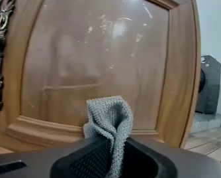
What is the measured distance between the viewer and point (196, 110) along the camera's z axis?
116.0 cm

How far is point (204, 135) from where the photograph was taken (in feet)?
1.997

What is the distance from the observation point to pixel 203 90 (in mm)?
1097

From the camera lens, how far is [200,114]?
106.4cm

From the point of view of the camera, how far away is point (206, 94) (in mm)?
1064
